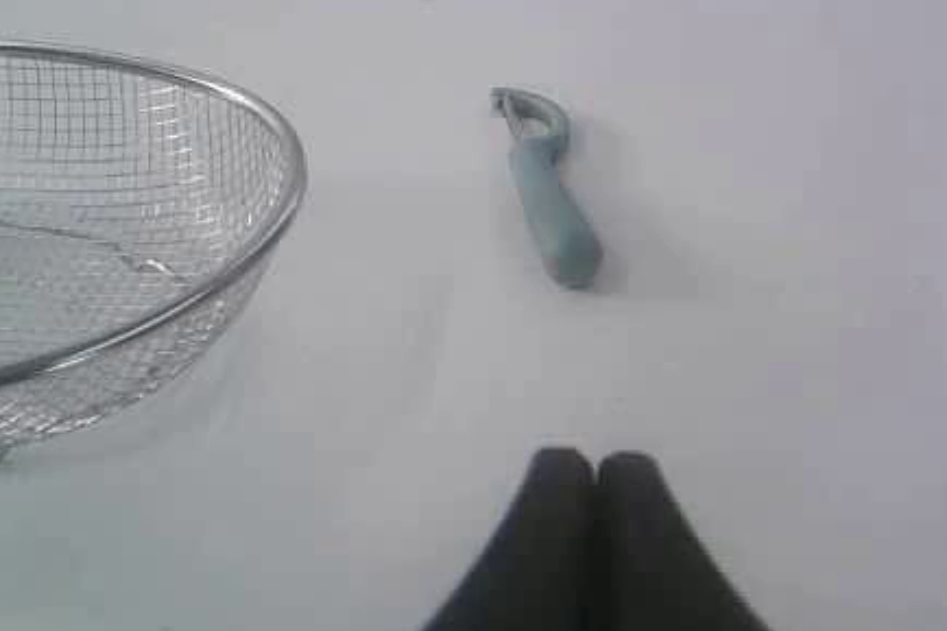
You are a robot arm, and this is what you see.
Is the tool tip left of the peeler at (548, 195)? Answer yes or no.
no
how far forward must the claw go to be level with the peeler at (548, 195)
32.9 cm
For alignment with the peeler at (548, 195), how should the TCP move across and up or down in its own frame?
1.6 cm left; 6.4 cm down
